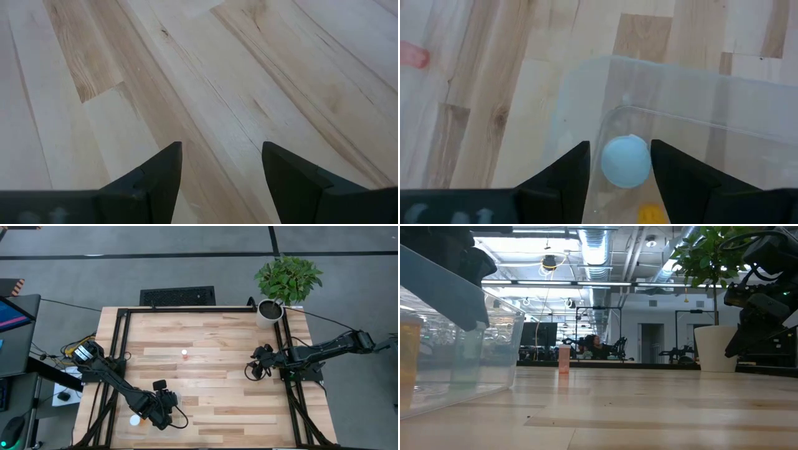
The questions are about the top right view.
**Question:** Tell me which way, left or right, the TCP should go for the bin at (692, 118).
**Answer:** Right

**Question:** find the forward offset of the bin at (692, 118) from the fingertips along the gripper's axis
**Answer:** 5.6cm

